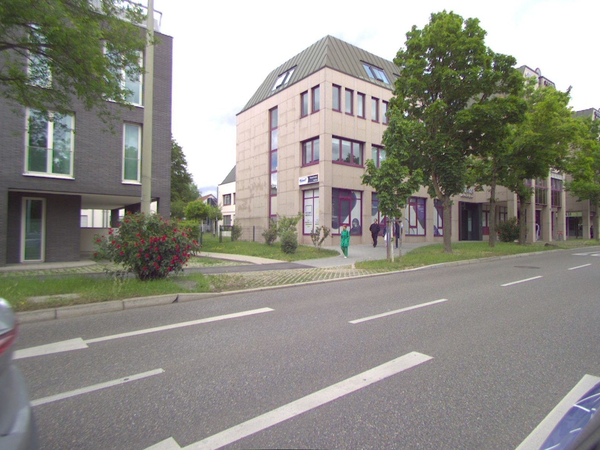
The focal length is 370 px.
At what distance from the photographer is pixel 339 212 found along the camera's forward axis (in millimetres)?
24700

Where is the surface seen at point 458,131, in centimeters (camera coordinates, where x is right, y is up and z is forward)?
(772, 439, 1844)

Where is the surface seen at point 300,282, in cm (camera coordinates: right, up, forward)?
(0, -136, 920)

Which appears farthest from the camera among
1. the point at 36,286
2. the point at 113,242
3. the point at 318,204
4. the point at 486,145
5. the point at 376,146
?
the point at 376,146

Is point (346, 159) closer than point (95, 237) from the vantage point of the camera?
No

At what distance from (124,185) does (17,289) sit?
10109mm

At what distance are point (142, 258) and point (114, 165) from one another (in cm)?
961

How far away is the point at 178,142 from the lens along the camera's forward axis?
189ft

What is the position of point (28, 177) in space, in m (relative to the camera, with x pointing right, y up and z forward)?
(-10.57, 1.76, 14.11)

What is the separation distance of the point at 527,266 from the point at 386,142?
6.89 meters

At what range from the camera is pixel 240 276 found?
1026cm

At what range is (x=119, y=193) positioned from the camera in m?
16.1

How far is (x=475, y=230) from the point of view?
35001mm

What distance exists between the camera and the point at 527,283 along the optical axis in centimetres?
983

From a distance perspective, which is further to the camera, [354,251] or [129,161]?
[354,251]

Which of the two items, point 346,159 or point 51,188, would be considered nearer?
point 51,188

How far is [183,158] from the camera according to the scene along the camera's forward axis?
195ft

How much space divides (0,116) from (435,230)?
28776 mm

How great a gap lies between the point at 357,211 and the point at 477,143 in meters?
8.48

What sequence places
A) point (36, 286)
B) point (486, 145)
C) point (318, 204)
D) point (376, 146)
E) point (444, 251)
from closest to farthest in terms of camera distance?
point (36, 286)
point (444, 251)
point (486, 145)
point (318, 204)
point (376, 146)

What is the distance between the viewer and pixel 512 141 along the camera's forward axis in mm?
22950

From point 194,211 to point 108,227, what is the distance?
2499 centimetres

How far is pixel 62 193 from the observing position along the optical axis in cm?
1592
